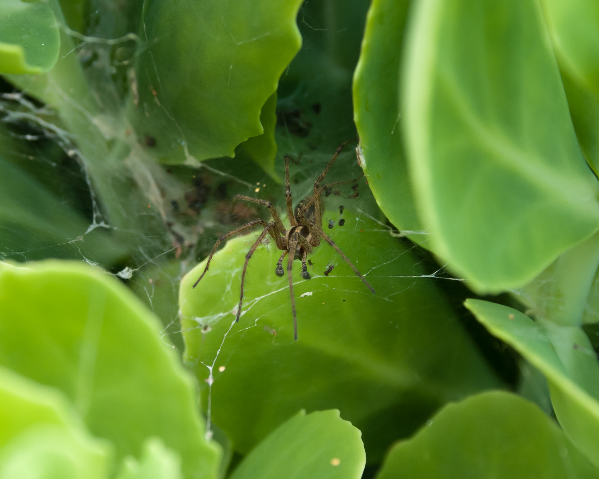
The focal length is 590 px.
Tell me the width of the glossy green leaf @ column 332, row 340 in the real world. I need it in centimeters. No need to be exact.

4

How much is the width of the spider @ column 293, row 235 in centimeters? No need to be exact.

3

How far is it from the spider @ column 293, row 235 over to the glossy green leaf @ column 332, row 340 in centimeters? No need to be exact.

3

